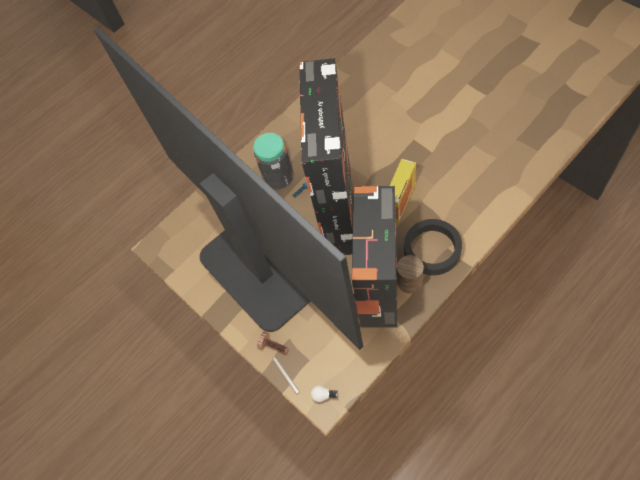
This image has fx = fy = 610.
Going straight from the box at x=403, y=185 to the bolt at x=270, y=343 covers 0.356 m.
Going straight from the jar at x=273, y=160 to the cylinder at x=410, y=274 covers 0.321 m.
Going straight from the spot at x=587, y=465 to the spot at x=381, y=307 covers 0.909 m.
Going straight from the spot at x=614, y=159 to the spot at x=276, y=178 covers 1.018 m.
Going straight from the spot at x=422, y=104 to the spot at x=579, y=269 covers 0.811 m.
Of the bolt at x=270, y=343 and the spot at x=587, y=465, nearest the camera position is the bolt at x=270, y=343.
